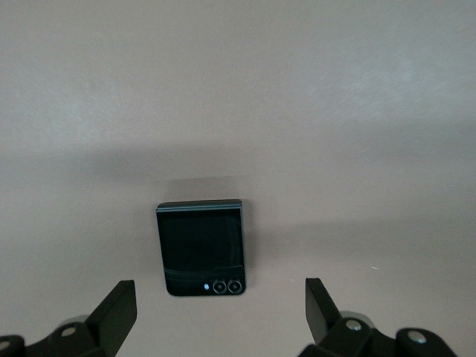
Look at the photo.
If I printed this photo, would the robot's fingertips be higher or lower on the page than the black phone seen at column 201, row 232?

lower

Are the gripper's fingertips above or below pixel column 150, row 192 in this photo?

below

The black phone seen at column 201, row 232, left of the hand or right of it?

left

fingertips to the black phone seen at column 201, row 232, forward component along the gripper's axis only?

7.0 centimetres

